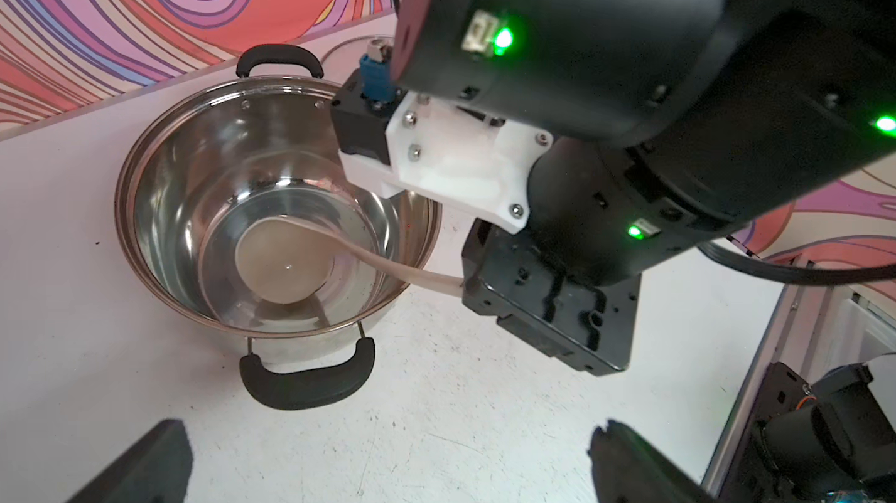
In this image, how far are the gripper's fingertips from the cream-beige spoon seen at (284, 260) (centimetres)? Answer in a sentence.
That's about 36.1 centimeters.

Does the steel pot seen at (144, 164) lie closer than 20 centimeters to the tips of the claw?
no

